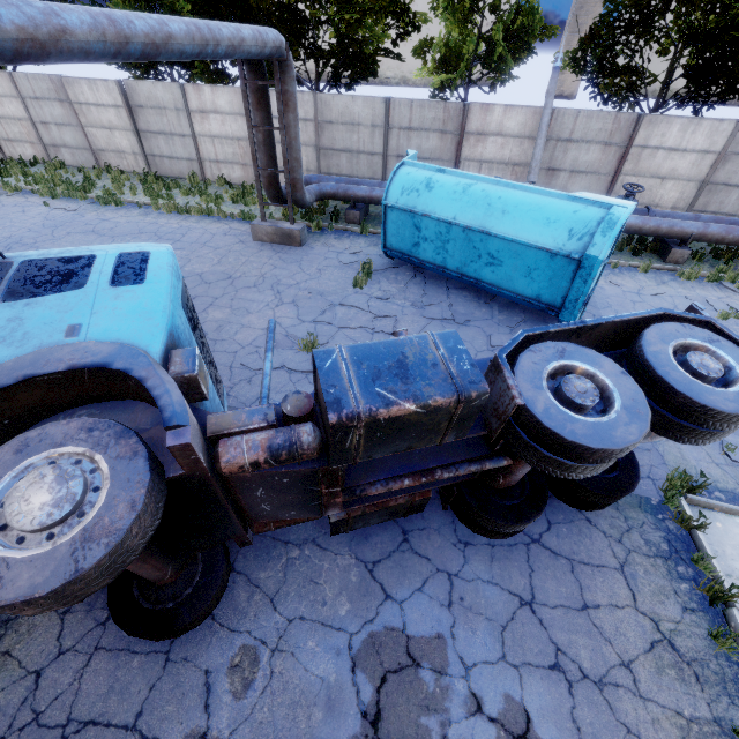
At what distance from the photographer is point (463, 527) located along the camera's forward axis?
5.26 meters

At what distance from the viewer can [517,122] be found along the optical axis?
43.8 ft

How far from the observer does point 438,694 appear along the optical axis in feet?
12.7

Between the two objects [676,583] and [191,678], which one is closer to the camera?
[191,678]

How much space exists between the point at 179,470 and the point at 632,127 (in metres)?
17.0

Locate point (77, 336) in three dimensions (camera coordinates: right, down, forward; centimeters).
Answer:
(-258, -29, 327)

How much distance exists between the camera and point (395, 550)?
4.99m

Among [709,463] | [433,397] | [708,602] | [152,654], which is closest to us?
[433,397]

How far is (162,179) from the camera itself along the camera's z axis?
1719 centimetres

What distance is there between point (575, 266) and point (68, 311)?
8.52 m

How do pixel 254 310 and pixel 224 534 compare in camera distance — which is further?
pixel 254 310

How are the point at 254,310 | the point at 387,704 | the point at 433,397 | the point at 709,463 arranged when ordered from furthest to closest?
the point at 254,310 > the point at 709,463 > the point at 387,704 > the point at 433,397

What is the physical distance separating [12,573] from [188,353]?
1912 mm

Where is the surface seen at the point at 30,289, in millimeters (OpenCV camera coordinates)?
(-4027, -954, 4391)

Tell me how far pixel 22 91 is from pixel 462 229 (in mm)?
22012

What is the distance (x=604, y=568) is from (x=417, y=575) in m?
2.50

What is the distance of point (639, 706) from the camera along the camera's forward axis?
12.7 feet

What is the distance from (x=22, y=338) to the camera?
10.5ft

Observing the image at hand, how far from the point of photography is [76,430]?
280 cm

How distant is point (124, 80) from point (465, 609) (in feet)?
72.4

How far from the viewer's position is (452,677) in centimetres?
400

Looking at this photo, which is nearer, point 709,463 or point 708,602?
point 708,602

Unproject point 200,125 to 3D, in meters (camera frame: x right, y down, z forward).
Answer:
(-7.35, -10.61, 16.05)
